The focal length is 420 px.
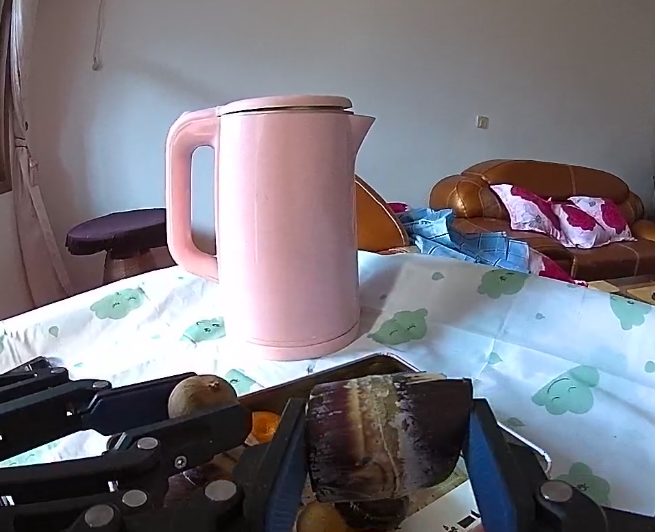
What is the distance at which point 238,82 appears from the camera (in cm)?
224.0

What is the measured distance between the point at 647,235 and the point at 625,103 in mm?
1399

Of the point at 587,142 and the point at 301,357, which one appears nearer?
the point at 301,357

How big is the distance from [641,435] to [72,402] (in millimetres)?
354

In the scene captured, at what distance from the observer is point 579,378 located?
298mm

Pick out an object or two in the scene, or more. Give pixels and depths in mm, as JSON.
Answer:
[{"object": "purple-and-white streaked chunk", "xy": [387, 439], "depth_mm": 101}]

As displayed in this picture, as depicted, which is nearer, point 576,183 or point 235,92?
point 235,92

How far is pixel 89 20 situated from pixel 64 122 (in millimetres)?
618

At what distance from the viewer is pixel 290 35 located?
2.239 metres

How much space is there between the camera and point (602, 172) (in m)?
2.884

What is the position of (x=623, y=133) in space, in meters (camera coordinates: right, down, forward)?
(2.683, -1.315, 3.074)

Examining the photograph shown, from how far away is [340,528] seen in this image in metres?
0.175

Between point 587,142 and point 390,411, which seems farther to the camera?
point 587,142

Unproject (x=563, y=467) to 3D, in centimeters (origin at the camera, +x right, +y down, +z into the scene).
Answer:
(15.2, 13.1, 22.0)

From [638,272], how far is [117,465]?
291.7 cm

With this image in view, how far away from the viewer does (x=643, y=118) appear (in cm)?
310.0

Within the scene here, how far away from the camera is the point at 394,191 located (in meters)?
2.695

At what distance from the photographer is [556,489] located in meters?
0.065
